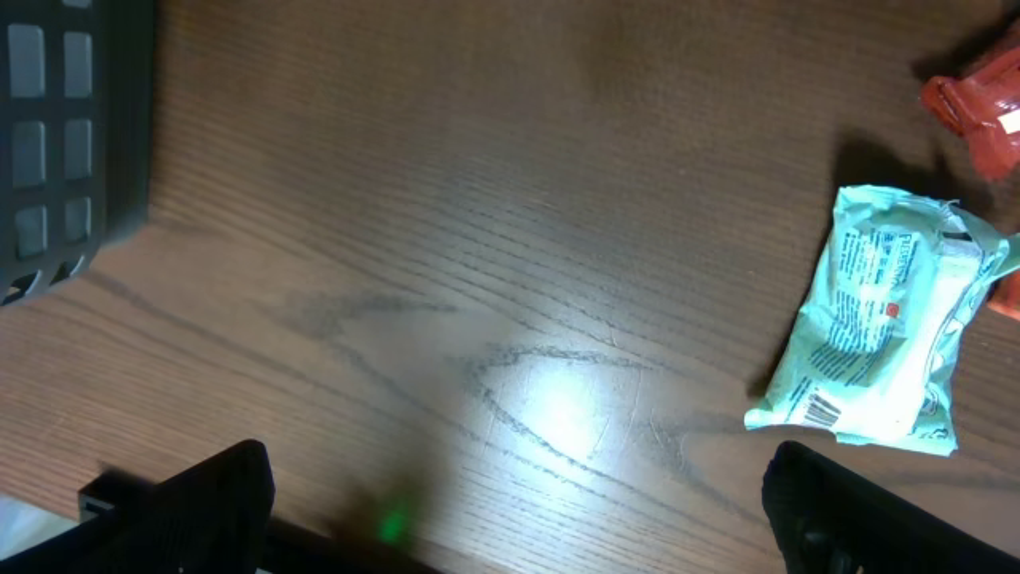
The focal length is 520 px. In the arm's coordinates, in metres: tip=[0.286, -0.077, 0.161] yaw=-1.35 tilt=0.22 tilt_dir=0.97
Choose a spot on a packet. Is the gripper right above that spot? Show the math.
Packet: pixel (915, 257)
Going straight down, the gripper lands at: (564, 255)
Gap right in the picture ≈ 0.135 m
Gap up in the picture ≈ 0.018 m
Picture right, in the arm's axes = (cos(yaw), sin(yaw)) = (cos(-1.35), sin(-1.35)) = (0.219, -0.976)
Picture up, in the arm's axes = (-sin(yaw), cos(yaw)) = (0.976, 0.219)
Move = gap right × picture right + gap up × picture up = 0.135 × (0.219, -0.976) + 0.018 × (0.976, 0.219) = (0.047, -0.128) m
Goal = tip + move = (0.286, -0.077) + (0.047, -0.128) = (0.333, -0.205) m
Length of the move = √(0.047² + (-0.128)²) = 0.136 m
Lined up (within 0.02 m)? 0.136 ≥ 0.02, so no
